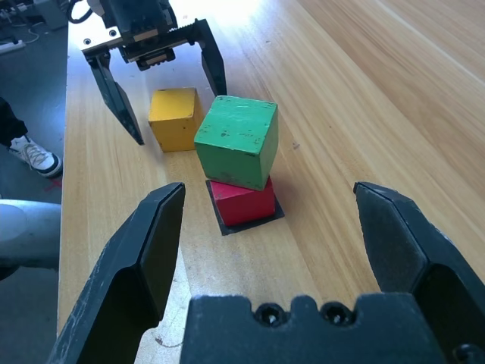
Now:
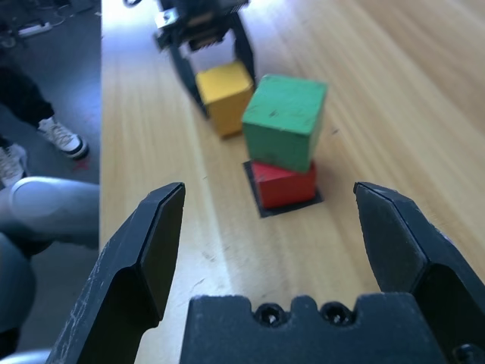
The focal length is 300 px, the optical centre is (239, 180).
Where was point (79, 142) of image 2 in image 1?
[55, 160]
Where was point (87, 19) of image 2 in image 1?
[62, 36]
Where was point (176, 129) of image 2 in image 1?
[140, 148]
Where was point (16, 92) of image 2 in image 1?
out of view
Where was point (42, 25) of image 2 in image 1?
[15, 42]
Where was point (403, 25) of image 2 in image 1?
[359, 44]
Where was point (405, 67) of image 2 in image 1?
[361, 84]
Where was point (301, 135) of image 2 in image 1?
[252, 154]
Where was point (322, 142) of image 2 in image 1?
[283, 157]
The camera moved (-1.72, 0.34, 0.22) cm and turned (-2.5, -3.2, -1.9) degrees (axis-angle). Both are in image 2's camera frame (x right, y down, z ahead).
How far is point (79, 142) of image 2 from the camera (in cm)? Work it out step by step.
Match in image 1: (55, 160)
Lens distortion: small
With the camera's turn undone = (55, 160) rotated by (2.5, 3.2, 1.9) degrees = (78, 142)
Parallax in x = 78 − 79 = -1 px, too small to triangulate
Depth by eye ≈ 138.5 cm
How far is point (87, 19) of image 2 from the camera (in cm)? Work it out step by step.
Match in image 1: (62, 36)
Lens distortion: small
With the camera's turn undone = (62, 36) rotated by (2.5, 3.2, 1.9) degrees = (85, 19)
Parallax in x = 85 − 87 = -2 px, too small to triangulate
Depth by eye ≈ 208.0 cm
